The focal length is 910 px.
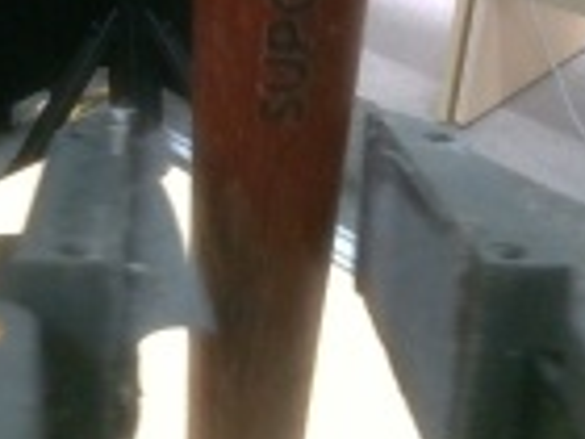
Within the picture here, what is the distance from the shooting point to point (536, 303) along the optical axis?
0.078 meters

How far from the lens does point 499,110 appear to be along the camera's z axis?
221.0 centimetres

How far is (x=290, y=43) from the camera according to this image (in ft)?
0.285

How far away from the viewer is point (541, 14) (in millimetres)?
2107

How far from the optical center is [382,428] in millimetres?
543

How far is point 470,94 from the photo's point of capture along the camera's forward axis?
6.833 feet

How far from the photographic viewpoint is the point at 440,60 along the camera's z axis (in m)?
2.319

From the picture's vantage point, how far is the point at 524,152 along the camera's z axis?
2076 mm

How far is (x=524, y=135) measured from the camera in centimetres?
213.5
